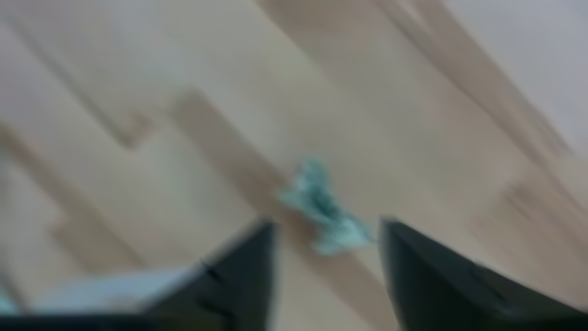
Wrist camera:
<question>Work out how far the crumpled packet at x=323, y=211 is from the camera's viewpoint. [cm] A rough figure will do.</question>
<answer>15 centimetres</answer>
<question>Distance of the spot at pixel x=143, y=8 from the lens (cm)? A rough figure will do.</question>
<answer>16 centimetres</answer>
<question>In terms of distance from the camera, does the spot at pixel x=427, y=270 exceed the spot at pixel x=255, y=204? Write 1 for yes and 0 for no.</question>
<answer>0</answer>
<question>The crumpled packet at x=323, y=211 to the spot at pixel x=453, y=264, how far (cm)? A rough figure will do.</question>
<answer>8 centimetres</answer>
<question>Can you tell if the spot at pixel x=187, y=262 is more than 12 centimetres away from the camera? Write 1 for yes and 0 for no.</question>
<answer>1</answer>
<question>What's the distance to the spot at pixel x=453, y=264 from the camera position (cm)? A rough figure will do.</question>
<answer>8 centimetres</answer>
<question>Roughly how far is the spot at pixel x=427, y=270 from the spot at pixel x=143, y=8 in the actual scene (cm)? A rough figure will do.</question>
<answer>16 centimetres</answer>
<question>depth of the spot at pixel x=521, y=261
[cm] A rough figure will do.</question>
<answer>15 centimetres</answer>
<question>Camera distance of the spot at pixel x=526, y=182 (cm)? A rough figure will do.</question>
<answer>15 centimetres</answer>
